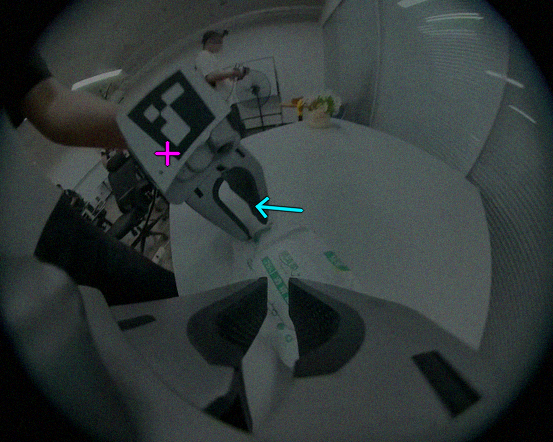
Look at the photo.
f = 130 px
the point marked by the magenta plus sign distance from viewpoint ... 7.8 centimetres
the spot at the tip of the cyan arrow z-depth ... 19.8 centimetres
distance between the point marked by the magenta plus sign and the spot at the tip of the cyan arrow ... 13.6 centimetres
